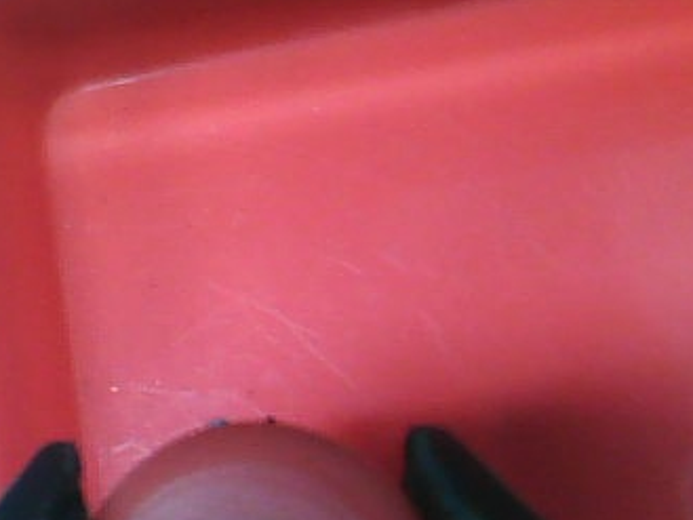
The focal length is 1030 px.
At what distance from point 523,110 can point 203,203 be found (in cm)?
6.8

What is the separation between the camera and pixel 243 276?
20.3cm

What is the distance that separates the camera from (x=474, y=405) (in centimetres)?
19.8

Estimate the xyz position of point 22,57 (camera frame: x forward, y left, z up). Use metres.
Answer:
(0.196, 0.063, 0.039)

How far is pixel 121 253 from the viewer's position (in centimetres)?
20.4

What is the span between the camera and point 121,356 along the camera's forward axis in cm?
19.7

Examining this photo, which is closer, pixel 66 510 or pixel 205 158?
pixel 66 510

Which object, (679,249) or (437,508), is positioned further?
(679,249)

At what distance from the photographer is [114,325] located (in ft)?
0.653

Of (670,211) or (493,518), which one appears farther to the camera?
(670,211)

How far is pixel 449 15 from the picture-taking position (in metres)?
0.219

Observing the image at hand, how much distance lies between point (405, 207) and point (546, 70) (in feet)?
0.138

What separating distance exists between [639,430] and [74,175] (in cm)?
11.9

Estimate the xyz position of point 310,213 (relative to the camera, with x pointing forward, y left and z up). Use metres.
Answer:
(0.207, 0.007, 0.009)

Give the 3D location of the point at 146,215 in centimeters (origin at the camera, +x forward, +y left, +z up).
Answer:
(20.6, 4.0, 0.9)

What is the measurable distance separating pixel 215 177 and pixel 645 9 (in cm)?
9.5

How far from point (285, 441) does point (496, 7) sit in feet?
0.478

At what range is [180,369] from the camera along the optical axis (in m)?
0.197

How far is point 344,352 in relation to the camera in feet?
0.655

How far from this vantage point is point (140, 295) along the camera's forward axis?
0.660 feet

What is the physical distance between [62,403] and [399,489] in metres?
0.104
